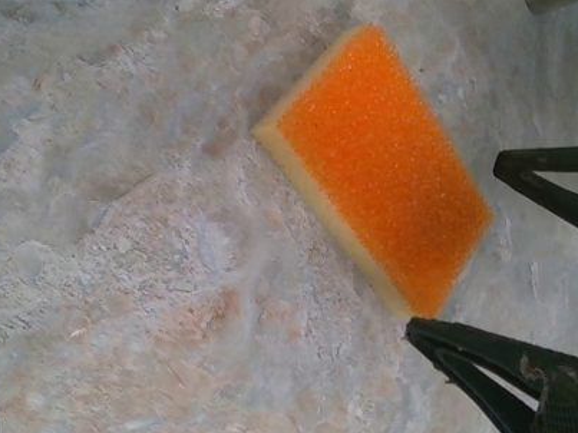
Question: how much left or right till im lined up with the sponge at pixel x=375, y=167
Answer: 4.6cm to the right, approximately.

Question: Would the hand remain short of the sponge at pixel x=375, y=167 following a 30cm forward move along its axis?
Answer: No

